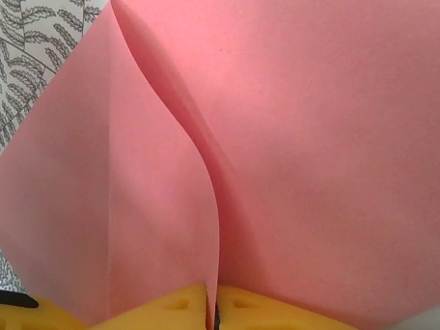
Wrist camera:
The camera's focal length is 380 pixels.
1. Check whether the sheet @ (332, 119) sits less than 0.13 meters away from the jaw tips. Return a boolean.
True
